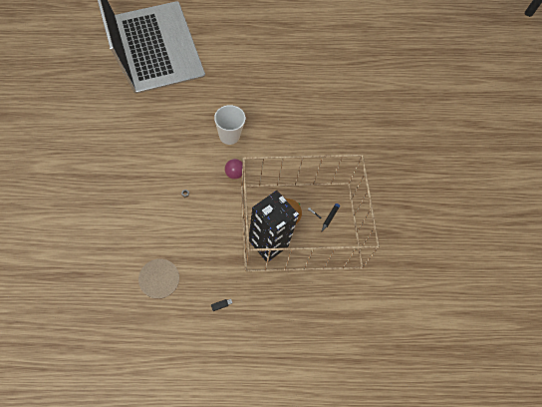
camera to the coaster near x=158, y=278 distance pls
Round it.
4 feet
Report the depth value at the box near x=272, y=224. Round it.
4 feet
Estimate the camera's range to the ball near x=233, y=169. Round it.
4 feet
The cup near x=229, y=122 is less than 8.6 feet from camera, true?
Yes
